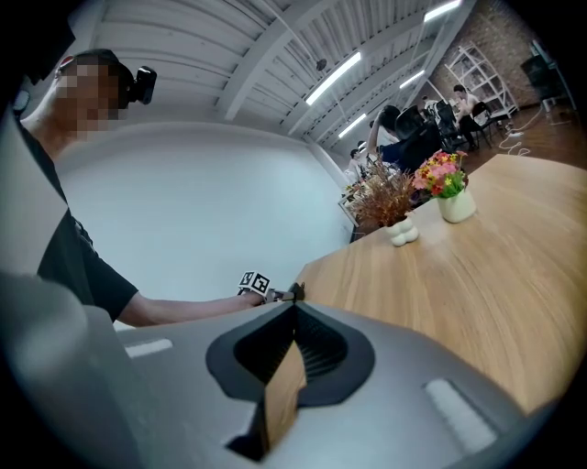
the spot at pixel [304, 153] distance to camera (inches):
138.1
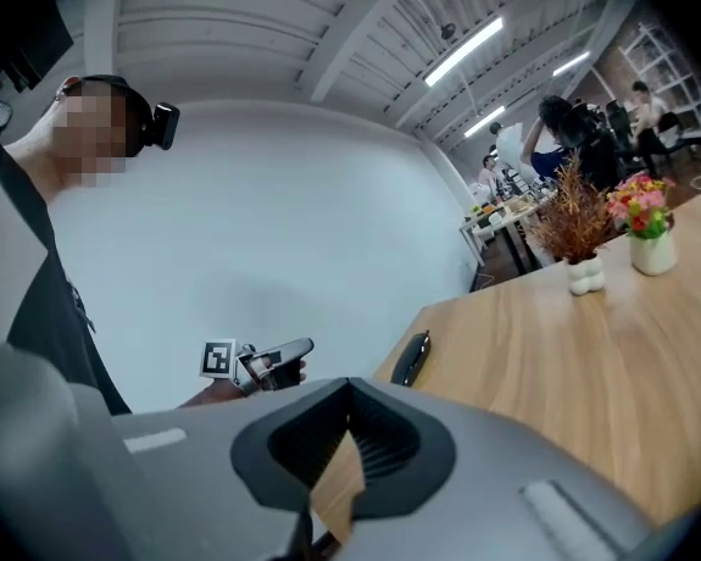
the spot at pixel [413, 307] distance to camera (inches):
54.0
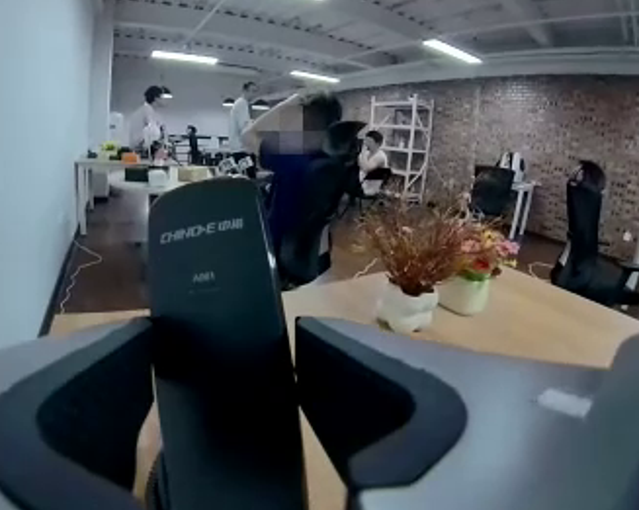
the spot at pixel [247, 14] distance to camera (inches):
138.4
